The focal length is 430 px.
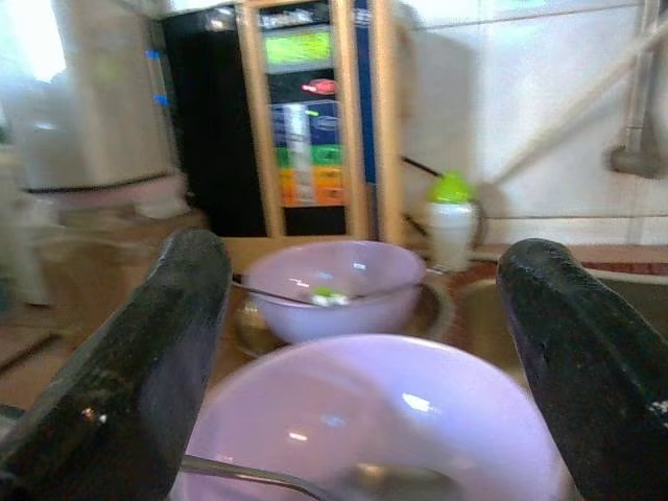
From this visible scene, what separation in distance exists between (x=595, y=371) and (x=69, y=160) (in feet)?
1.128

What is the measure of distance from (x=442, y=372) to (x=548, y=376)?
14.8cm

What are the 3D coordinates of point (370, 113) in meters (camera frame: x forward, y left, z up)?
(0.384, -0.029, 0.125)

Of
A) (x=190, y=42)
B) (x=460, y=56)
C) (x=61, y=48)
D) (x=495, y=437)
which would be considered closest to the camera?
(x=495, y=437)

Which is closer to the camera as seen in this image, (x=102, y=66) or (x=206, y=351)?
(x=206, y=351)

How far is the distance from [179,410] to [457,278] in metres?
0.429

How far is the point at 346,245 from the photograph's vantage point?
1.330 feet

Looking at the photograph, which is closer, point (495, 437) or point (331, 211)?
point (495, 437)

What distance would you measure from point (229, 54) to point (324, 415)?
33.3cm

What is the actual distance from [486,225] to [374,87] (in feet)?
0.871

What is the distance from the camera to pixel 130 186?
12.84 inches

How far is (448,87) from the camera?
51.3cm

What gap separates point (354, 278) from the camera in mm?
387

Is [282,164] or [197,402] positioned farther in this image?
[282,164]

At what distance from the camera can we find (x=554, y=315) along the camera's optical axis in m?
0.078

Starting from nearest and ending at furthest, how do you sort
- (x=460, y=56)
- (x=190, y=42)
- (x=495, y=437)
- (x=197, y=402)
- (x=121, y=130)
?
(x=197, y=402) → (x=495, y=437) → (x=121, y=130) → (x=190, y=42) → (x=460, y=56)

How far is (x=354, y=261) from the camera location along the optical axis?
397 millimetres

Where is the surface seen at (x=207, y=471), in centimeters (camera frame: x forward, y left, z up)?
(16.2, 5.0, -8.5)

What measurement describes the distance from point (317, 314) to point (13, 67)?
10.65 inches

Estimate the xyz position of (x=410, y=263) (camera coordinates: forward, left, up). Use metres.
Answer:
(0.358, -0.062, -0.011)

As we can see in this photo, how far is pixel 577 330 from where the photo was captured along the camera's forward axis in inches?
2.79

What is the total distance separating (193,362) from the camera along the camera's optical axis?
0.075 meters

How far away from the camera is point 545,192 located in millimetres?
527
